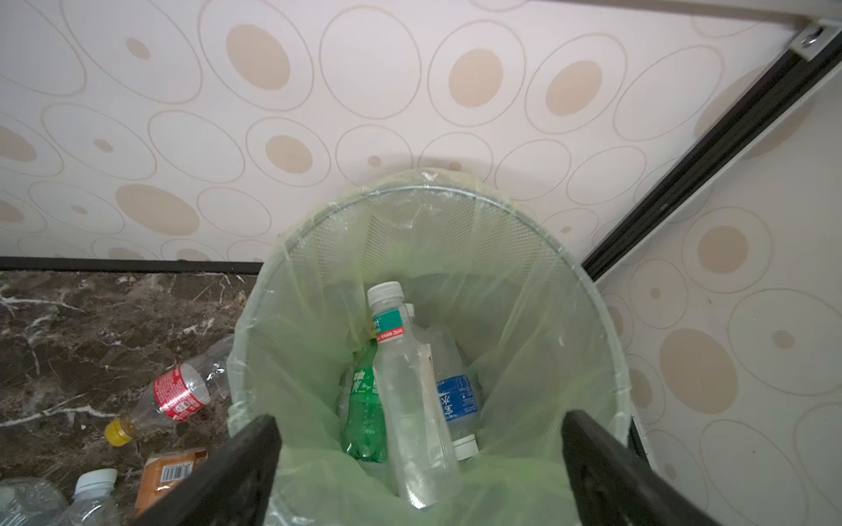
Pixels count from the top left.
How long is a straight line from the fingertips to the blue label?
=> 9.3in
